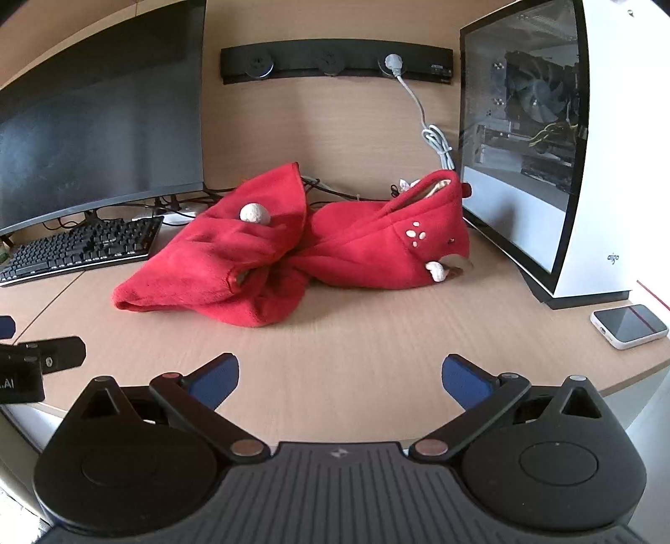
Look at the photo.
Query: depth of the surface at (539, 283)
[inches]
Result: 13.0
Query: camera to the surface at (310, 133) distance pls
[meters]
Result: 0.561
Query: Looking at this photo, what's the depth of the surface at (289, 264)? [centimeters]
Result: 35.2
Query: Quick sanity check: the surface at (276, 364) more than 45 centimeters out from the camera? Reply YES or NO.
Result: NO
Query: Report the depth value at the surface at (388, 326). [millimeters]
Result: 299
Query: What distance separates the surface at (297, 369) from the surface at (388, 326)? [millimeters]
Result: 99
